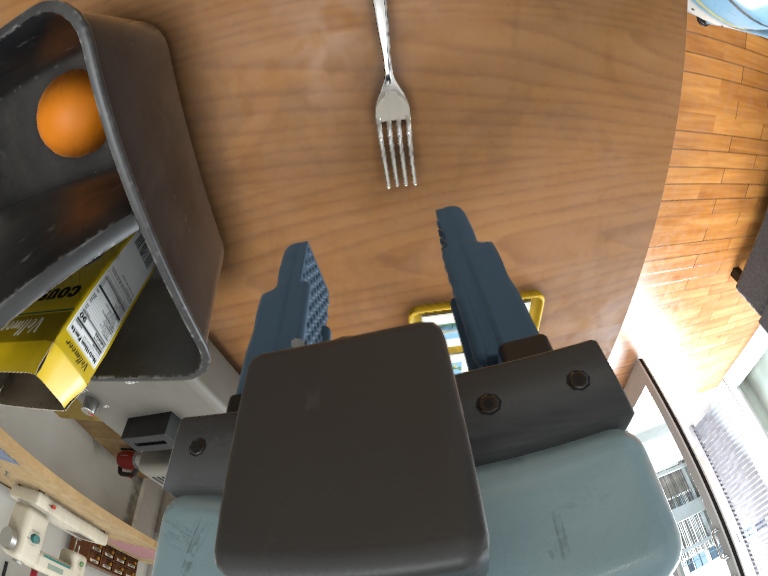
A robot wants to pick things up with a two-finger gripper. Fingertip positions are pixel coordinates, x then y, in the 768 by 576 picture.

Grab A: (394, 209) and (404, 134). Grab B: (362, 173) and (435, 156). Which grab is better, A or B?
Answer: B

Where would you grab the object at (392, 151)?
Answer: [[368, 164], [427, 155]]

